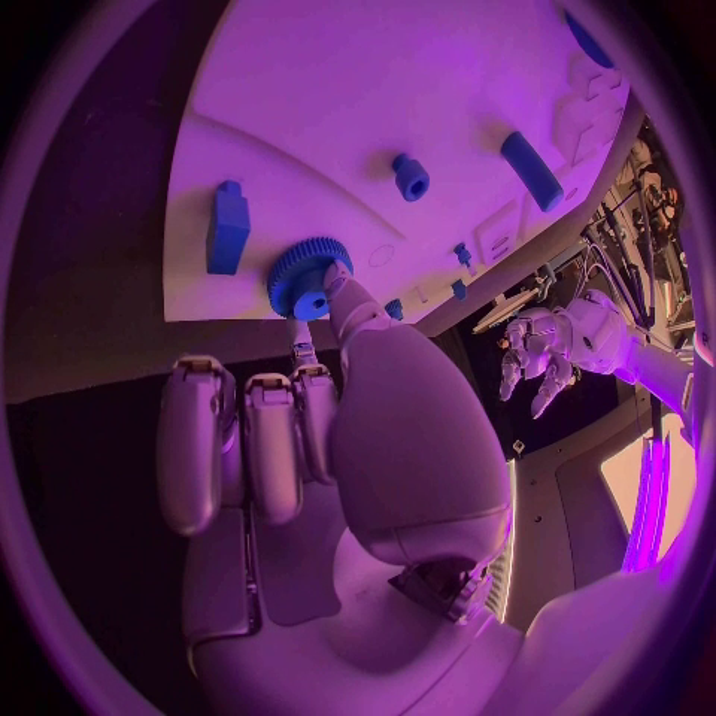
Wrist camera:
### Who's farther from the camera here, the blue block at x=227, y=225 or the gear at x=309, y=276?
gear

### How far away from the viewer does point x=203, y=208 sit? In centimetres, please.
6.4

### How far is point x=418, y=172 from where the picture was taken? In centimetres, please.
6.3

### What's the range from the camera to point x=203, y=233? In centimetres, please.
7.3

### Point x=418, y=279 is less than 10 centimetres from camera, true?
no

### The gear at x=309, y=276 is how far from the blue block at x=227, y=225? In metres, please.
0.064

